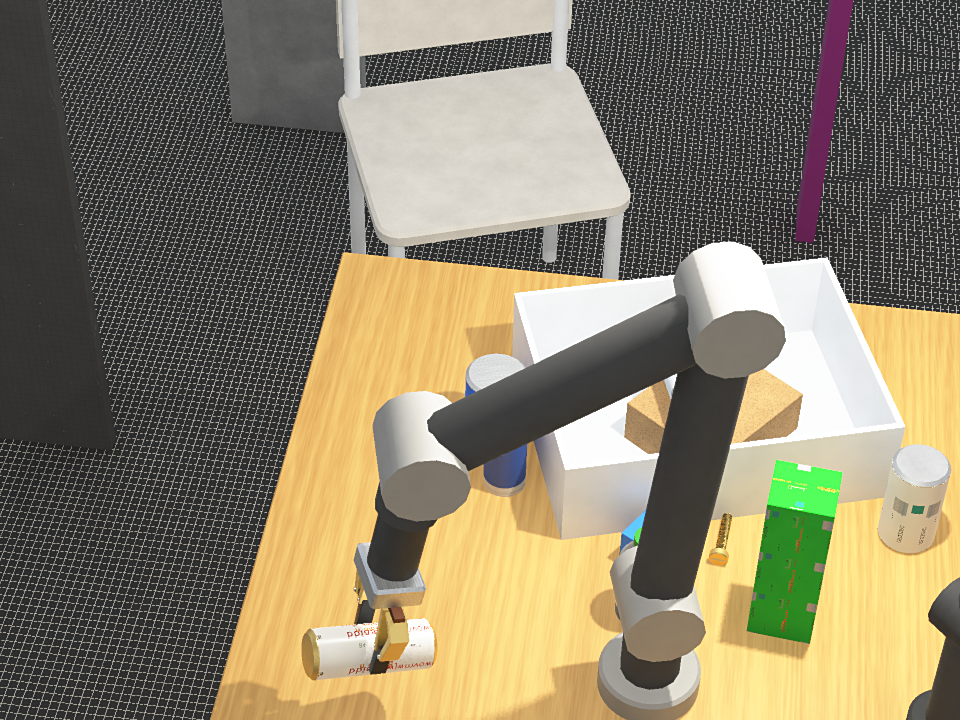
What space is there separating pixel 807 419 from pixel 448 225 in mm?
1032

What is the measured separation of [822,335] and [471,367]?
1.567 ft

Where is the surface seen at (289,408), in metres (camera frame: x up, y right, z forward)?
(-0.088, -0.347, 3.749)

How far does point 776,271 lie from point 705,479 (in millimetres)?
654

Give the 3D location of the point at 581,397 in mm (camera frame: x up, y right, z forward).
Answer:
(-34, 93, 1886)

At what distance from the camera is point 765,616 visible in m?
2.275

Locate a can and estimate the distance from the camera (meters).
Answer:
[358,650], 2.107 meters

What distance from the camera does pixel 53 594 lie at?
3.429 metres

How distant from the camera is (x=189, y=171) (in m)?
4.240

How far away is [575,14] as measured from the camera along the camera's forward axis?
466.4 centimetres

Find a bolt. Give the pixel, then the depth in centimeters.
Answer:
[720, 549], 235.8 centimeters

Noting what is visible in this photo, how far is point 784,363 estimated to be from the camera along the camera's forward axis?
2.609 metres

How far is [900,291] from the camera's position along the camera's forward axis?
157.47 inches

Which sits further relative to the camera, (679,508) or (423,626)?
(423,626)

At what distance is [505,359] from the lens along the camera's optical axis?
2454 millimetres

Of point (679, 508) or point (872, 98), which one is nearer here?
point (679, 508)

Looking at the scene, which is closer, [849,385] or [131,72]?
[849,385]

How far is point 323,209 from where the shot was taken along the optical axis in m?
4.157

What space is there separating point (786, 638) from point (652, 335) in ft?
1.894
